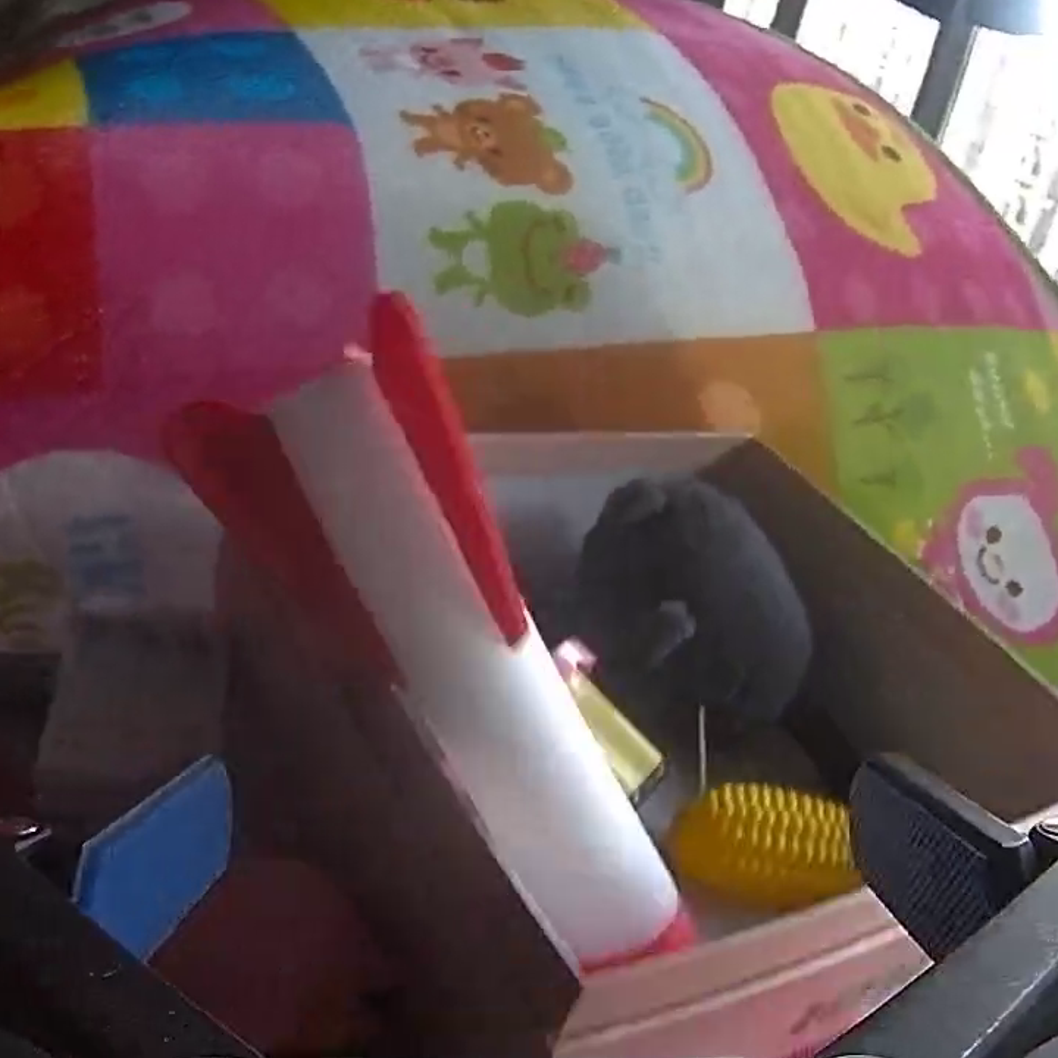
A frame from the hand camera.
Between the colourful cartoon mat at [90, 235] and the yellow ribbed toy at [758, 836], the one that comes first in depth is the yellow ribbed toy.
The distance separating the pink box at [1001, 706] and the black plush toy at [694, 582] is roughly 10.5 centimetres.
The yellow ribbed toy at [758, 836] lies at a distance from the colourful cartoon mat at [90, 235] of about 28.5 centimetres.
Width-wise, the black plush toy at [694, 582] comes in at 7.5 centimetres.
